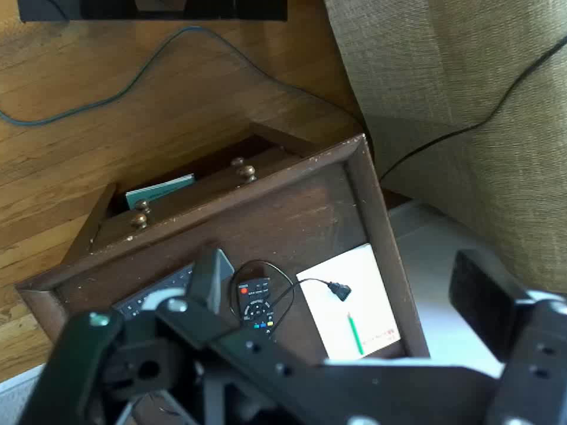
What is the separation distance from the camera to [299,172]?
599mm

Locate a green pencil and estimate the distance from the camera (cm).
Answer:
[355, 334], 71.3 cm

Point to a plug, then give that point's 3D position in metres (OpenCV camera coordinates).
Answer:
(339, 291), at (0.085, 0.121, 0.671)

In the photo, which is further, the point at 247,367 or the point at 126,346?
the point at 126,346

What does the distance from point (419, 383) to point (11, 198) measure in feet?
4.328

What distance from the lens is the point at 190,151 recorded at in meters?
1.231

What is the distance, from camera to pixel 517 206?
73.4cm

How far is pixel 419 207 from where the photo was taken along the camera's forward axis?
4.391ft

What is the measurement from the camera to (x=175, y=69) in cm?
116.1

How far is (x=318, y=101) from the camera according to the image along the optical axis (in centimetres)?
128.5

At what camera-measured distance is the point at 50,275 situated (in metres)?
0.543

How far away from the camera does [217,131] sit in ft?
4.052

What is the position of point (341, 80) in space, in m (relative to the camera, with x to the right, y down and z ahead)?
(0.168, -0.386, 1.283)

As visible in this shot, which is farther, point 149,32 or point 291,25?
point 291,25

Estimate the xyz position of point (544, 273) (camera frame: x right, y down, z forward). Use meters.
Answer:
(0.442, 0.103, 0.772)

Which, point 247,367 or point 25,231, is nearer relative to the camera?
point 247,367

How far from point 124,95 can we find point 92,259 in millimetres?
728

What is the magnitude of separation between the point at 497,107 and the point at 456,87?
86mm

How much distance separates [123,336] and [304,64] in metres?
1.231
